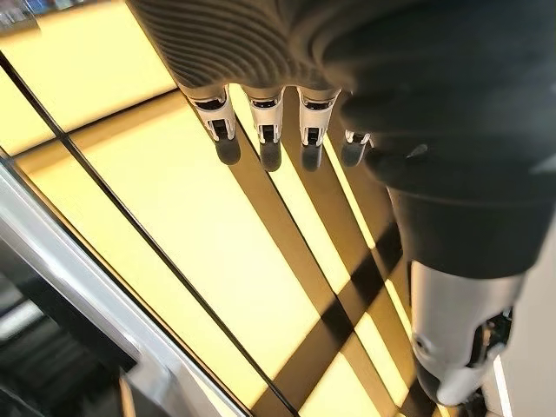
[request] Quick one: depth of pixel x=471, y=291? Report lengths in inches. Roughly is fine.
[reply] 3
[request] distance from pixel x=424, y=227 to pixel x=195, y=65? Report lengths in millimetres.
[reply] 78
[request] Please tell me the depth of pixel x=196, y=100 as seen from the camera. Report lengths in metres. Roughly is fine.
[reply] 0.11
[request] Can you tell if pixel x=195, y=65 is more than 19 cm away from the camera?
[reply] no
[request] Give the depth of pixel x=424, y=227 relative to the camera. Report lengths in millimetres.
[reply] 69
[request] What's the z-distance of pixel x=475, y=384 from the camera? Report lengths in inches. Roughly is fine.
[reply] 4
